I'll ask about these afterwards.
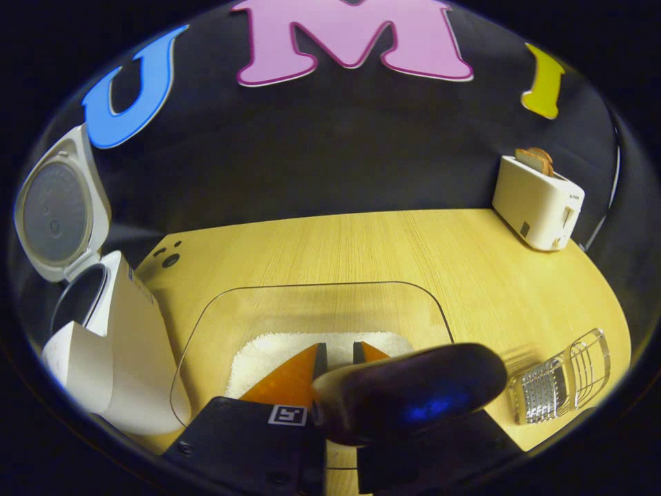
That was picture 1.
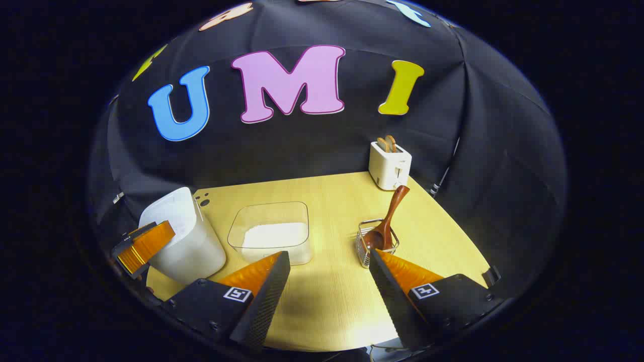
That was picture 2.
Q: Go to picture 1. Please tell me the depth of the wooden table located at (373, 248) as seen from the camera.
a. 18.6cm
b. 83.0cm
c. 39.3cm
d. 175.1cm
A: c.
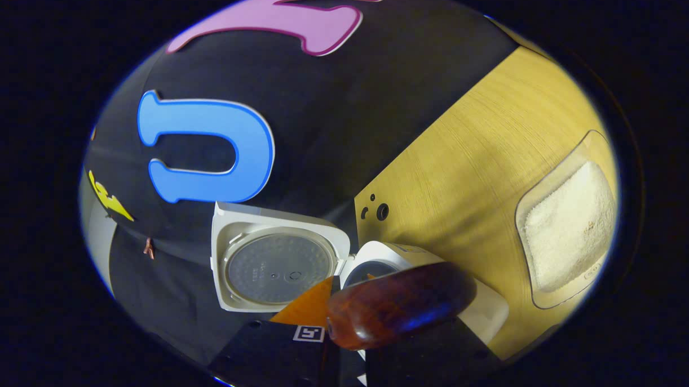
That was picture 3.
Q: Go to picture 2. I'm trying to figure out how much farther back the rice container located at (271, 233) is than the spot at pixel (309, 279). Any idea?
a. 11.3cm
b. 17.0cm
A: a.
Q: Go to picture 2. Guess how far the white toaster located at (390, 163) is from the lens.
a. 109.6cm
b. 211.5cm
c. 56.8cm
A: c.
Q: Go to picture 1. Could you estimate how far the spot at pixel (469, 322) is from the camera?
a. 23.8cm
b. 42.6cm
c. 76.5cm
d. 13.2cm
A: a.
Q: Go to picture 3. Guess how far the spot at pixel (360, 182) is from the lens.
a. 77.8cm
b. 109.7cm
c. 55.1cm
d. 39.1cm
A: c.
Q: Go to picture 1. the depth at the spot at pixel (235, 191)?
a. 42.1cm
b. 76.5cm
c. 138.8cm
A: a.
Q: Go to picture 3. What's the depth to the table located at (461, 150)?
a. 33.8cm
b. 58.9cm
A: a.
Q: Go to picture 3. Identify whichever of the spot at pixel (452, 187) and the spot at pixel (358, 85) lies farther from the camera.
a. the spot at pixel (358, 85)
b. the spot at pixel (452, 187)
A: b.
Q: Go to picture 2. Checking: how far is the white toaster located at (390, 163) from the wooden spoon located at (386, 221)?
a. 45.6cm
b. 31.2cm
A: b.
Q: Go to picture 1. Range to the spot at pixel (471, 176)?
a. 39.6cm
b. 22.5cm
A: a.
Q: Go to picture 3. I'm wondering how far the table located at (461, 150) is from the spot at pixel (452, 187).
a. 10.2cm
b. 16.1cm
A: a.
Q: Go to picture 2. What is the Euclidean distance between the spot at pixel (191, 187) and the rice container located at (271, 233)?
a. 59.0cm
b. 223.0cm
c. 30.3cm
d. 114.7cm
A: a.
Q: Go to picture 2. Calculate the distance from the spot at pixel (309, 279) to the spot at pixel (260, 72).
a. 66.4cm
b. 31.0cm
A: a.
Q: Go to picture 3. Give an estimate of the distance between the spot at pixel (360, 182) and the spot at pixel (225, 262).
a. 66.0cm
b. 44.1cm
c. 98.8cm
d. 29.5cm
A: b.
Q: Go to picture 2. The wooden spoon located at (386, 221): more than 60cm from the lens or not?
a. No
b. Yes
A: a.
